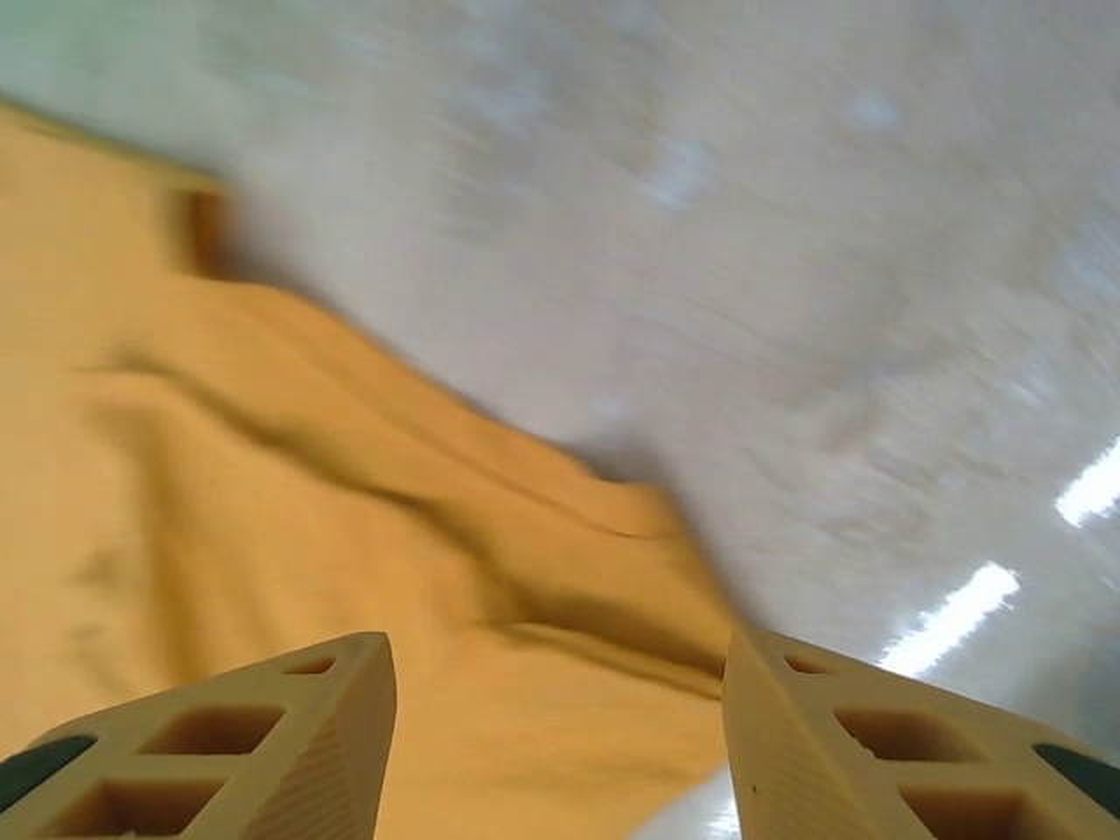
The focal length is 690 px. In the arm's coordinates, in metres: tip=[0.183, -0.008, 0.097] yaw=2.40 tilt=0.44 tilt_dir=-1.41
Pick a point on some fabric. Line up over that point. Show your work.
Fabric: at (238, 489)
Going straight down, the gripper lands at: (695, 470)
Offset right in the picture: about -0.168 m
Offset up in the picture: about -0.024 m
Picture right, in the arm's axes = (cos(yaw), sin(yaw)) = (cos(2.40), sin(2.40)) = (-0.737, 0.675)
Picture up, in the arm's axes = (-sin(yaw), cos(yaw)) = (-0.675, -0.737)
Move = offset right * picture right + offset up * picture up = -0.168 * (-0.737, 0.675) + (-0.024) * (-0.675, -0.737) = (0.140, -0.096) m
Target = tip + move = (0.183, -0.008) + (0.140, -0.096) = (0.323, -0.104) m
Distance to move = sqrt(0.140^2 + (-0.096)^2) = 0.170 m
Lined up already (within 0.02 m)? 0.170 >= 0.02, so no
